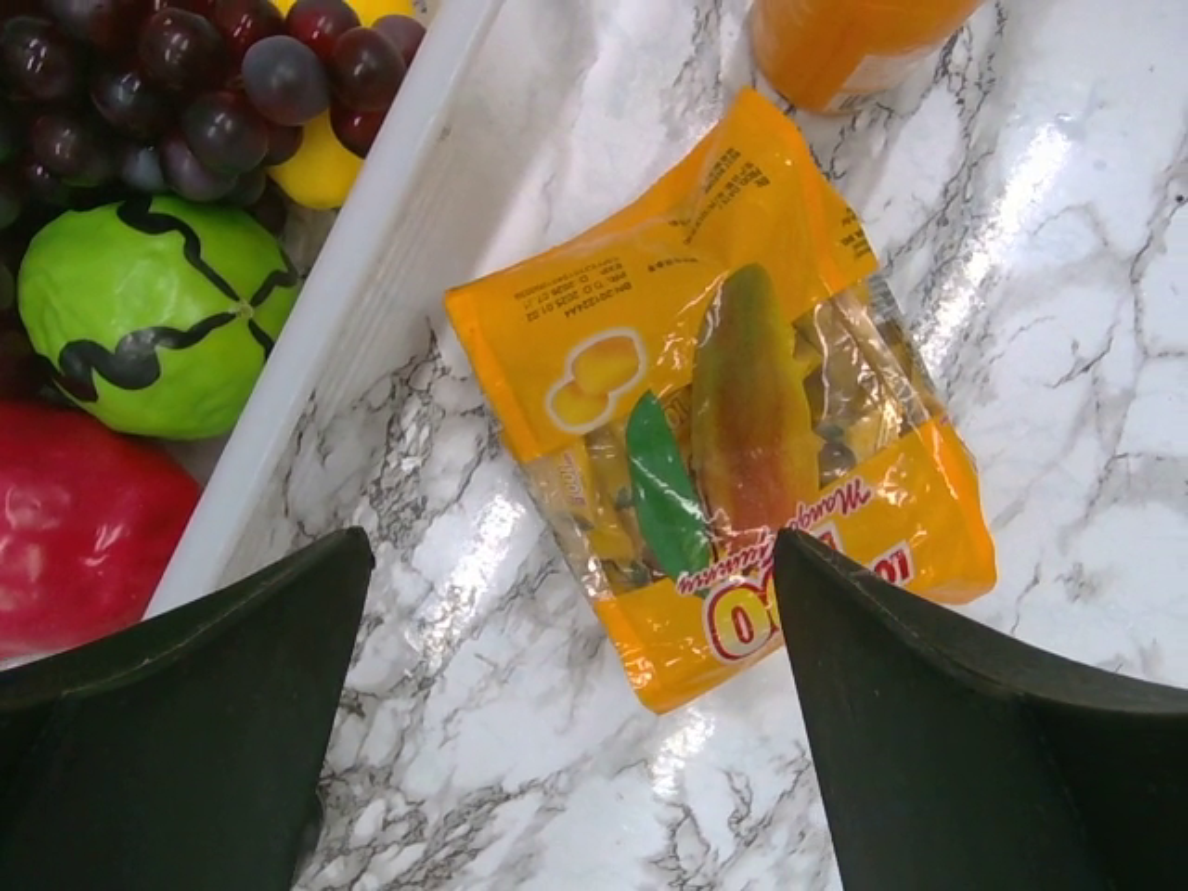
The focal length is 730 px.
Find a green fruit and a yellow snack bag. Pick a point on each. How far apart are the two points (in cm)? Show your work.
Green fruit: pixel (154, 301), depth ≈ 20.5 cm
Yellow snack bag: pixel (702, 379), depth ≈ 21.3 cm
Offset across the image ≈ 15.8 cm
Depth offset = 21.3 - 20.5 = 0.8 cm
Distance = √(offset across the image² + depth offset²) = √(15.8² + 0.8²) = 15.8 cm
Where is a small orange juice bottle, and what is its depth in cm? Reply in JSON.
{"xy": [830, 54], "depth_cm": 22.5}
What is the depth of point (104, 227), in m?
0.205
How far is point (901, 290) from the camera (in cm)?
28.2
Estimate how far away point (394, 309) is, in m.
0.288
